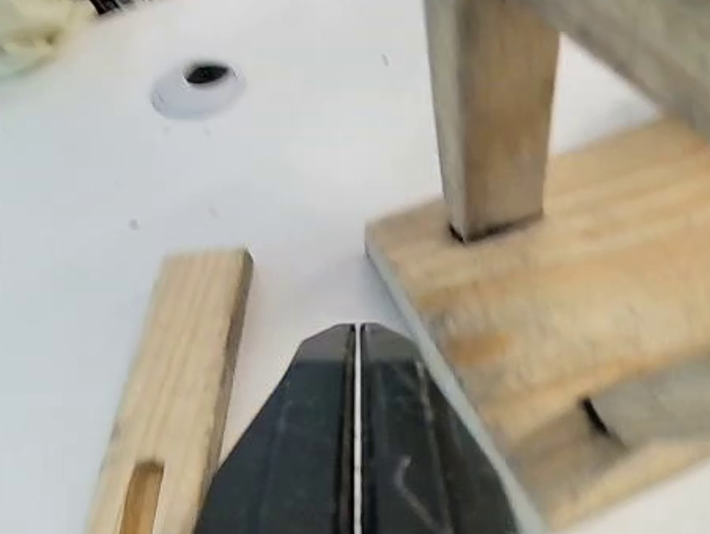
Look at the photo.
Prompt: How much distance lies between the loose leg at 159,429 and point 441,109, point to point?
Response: approximately 15.7 centimeters

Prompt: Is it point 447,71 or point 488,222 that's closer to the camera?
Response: point 447,71

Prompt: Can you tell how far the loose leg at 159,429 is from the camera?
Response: approximately 17.7 centimeters

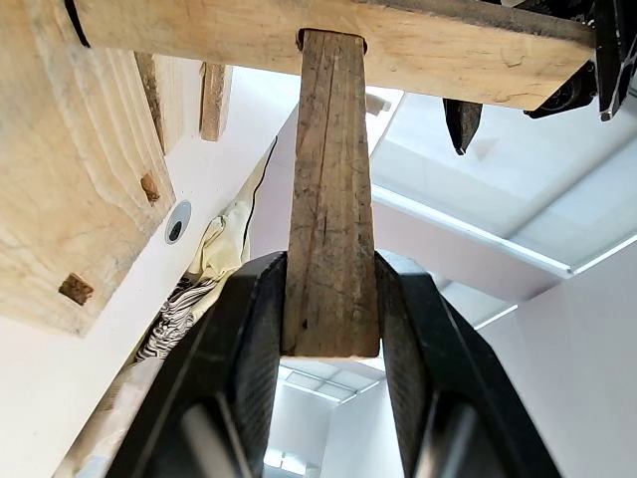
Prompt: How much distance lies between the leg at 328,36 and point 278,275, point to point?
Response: approximately 10.3 centimeters

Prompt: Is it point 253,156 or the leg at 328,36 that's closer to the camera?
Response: the leg at 328,36

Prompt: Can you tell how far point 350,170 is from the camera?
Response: approximately 10.8 centimeters

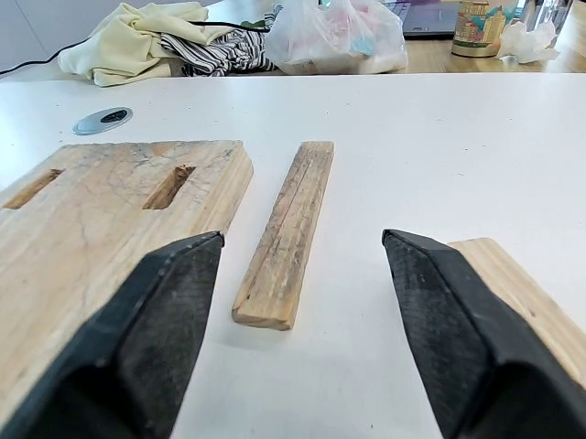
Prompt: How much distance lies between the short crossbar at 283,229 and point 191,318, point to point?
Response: approximately 7.8 centimeters

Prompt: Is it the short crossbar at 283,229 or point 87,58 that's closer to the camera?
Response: the short crossbar at 283,229

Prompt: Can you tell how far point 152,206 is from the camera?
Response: approximately 14.7 centimeters

